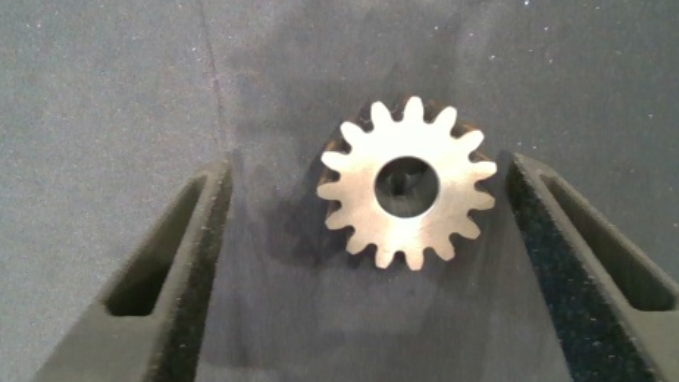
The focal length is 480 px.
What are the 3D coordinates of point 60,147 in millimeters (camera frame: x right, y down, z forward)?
(-83, -13, 139)

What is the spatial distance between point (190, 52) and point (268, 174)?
0.130 ft

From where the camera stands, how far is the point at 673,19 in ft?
0.397

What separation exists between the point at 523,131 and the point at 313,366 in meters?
0.096

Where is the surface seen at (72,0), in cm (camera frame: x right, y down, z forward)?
(-7.3, -5.2, 12.8)

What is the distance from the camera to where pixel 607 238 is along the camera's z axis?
0.312 ft

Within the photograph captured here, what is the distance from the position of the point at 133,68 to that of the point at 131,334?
86 millimetres

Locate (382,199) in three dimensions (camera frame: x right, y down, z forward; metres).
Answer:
(0.011, 0.002, 0.127)

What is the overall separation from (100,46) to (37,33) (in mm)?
19

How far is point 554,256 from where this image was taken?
97 millimetres

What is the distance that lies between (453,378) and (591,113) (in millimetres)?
89

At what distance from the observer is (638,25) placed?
0.399ft

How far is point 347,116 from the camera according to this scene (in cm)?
13.1

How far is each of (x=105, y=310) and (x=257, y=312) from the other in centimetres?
7.7

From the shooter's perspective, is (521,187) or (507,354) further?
(507,354)

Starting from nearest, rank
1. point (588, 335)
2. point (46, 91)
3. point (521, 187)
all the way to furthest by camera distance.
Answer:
point (588, 335) → point (521, 187) → point (46, 91)

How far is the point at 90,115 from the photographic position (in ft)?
0.445

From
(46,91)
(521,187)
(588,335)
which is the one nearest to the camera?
(588,335)

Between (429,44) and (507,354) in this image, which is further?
(507,354)

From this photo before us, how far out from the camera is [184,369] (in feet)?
0.264

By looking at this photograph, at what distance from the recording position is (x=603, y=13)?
0.398 ft

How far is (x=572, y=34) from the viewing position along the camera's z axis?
0.123 metres

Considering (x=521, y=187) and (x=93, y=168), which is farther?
(x=93, y=168)
